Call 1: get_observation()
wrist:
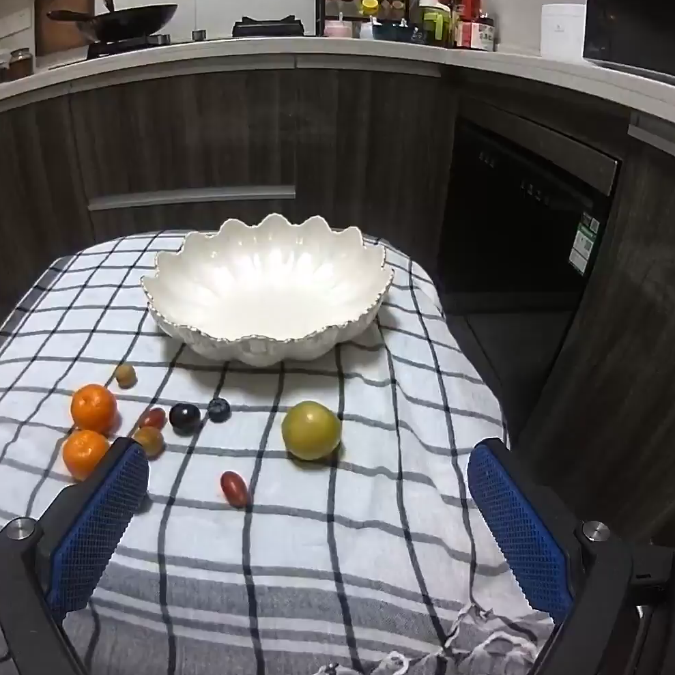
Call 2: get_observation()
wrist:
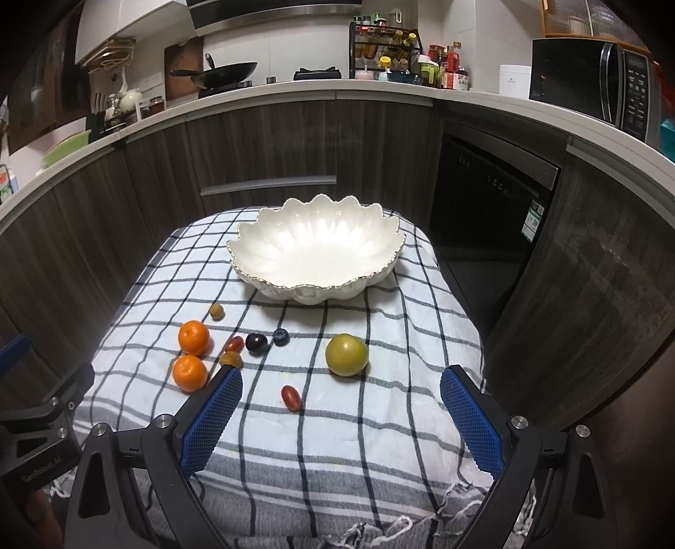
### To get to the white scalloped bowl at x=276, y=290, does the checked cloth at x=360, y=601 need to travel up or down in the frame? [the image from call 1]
up

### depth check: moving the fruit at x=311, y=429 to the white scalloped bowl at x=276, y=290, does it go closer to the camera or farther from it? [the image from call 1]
farther

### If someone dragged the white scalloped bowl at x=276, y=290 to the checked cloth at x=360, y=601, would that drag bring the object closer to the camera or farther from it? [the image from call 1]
closer

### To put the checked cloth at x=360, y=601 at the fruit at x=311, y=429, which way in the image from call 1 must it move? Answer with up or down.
up

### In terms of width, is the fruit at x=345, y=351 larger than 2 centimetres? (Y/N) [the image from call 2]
Y

